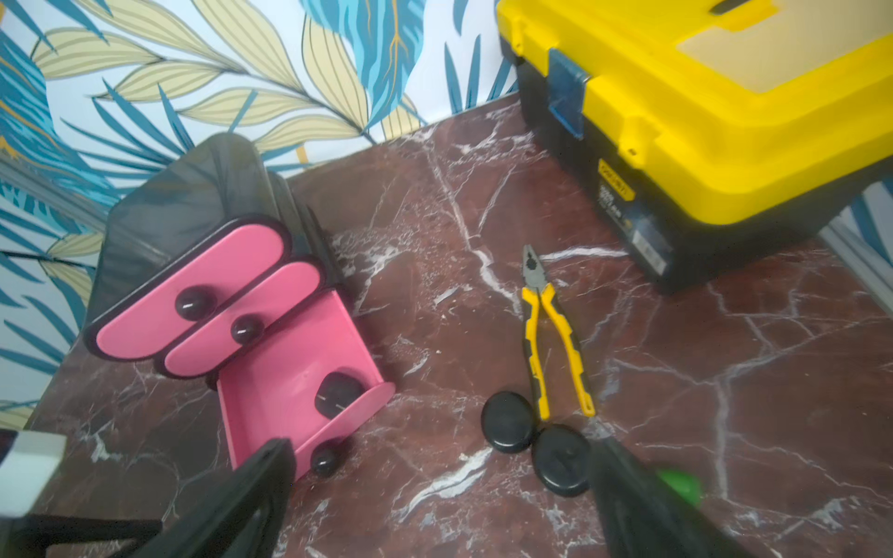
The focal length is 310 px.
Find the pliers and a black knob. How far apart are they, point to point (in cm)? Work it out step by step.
Pliers: at (537, 293), depth ≈ 33.2 cm
Black knob: at (196, 301), depth ≈ 28.0 cm
Gap across the image ≈ 32.1 cm
Depth gap = 33.2 - 28.0 = 5.2 cm
Straight-line distance = √(gap across the image² + depth gap²) = √(32.1² + 5.2²) = 32.5 cm
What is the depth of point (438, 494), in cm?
28.5
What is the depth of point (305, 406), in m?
0.362
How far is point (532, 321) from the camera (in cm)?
31.9
